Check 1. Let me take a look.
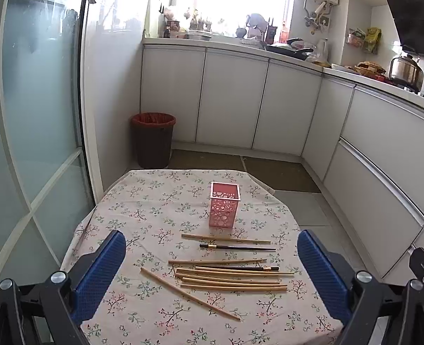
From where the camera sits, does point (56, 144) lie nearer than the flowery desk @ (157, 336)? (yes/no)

no

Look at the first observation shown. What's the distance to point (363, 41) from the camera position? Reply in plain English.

Estimated at 118.5 cm.

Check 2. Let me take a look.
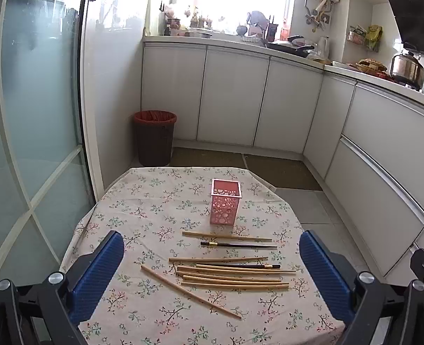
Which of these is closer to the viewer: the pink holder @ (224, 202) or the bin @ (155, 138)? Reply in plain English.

The pink holder is nearer the lens.

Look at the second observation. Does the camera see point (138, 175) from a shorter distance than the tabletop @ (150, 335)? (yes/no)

no

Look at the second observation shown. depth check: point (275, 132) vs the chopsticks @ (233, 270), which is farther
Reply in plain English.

My answer is point (275, 132).

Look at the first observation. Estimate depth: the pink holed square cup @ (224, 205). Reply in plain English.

Its depth is about 55.2 cm.

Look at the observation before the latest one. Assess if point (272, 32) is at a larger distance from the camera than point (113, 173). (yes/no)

yes

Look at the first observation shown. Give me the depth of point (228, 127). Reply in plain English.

146.4 cm, roughly.

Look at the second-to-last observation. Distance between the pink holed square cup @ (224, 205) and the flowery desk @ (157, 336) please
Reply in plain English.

Looks like 35.6 cm.

